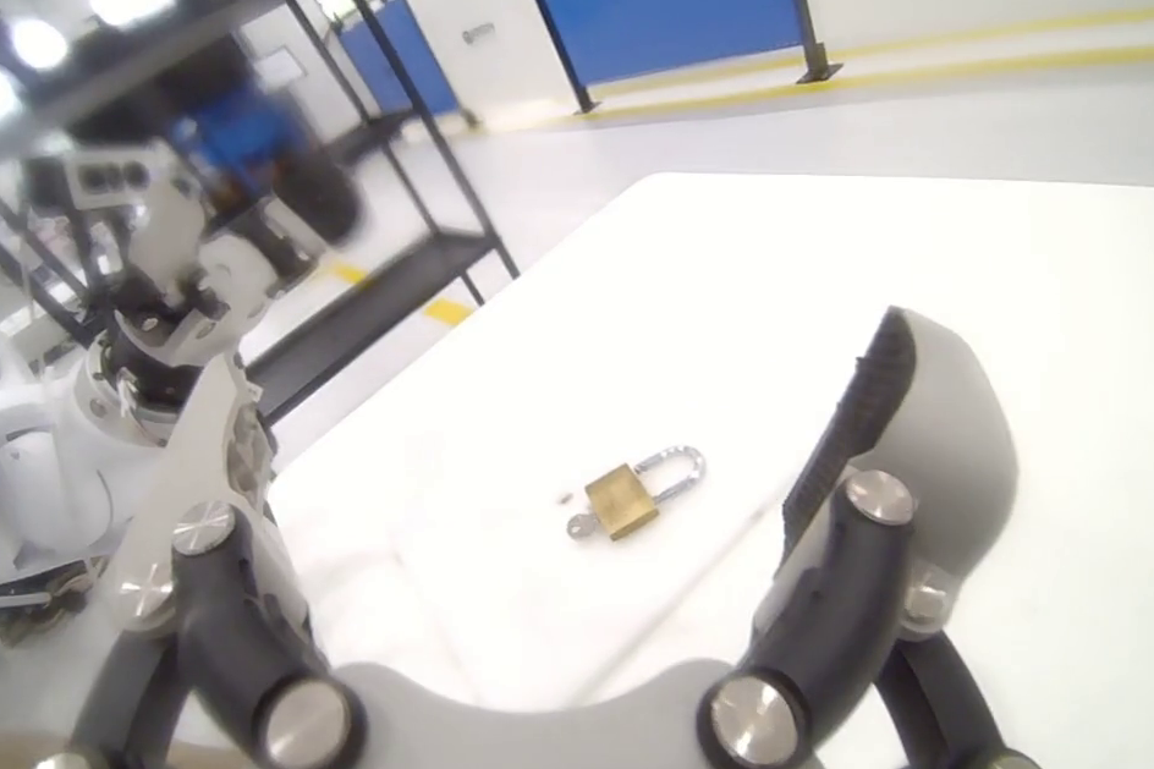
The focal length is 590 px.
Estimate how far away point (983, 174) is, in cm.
141.4
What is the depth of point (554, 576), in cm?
35.5
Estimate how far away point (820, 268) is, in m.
0.469
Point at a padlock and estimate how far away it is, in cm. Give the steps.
Position in the image: (617, 498)
Opposite edges: (569, 532), (701, 455)
Size in the image = sqrt((701 - 569)^2 + (532 - 455)^2) = 153 px
Actual size: about 9.7 cm
Depth = focal length * actual size / size in the image = 590 * 9.7 / 153 = 37.4 cm
